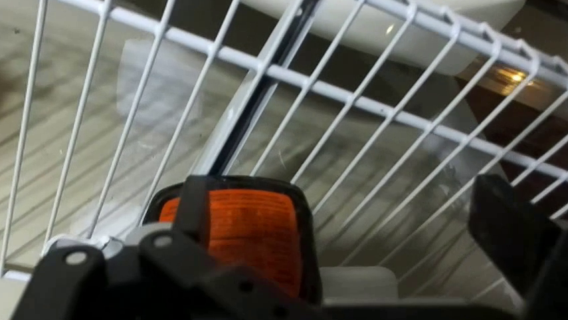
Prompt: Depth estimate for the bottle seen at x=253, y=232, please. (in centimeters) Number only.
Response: 24.8

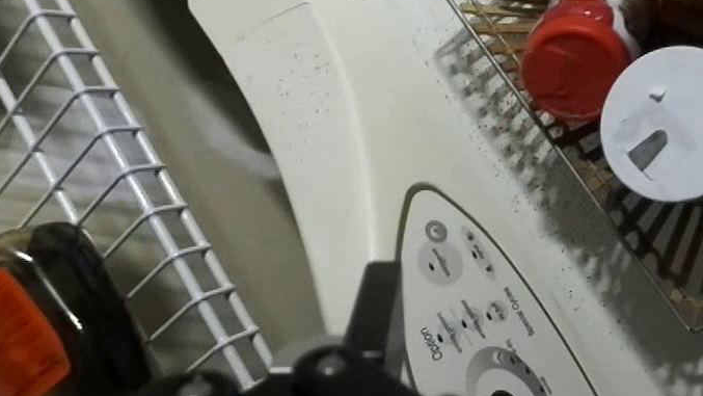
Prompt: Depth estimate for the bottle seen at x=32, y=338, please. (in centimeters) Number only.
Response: 37.0

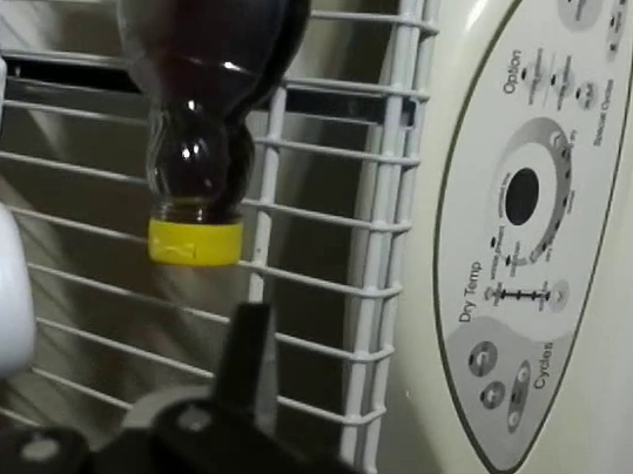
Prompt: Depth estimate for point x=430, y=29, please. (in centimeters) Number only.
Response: 31.6

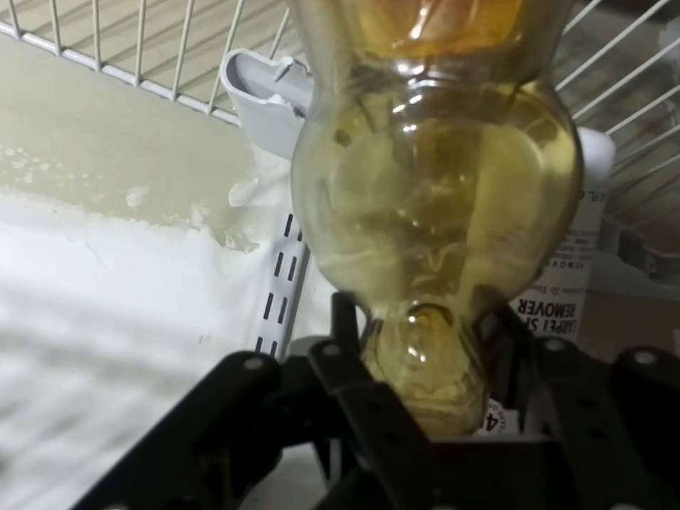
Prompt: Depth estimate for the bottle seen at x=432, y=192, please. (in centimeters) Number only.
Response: 13.4

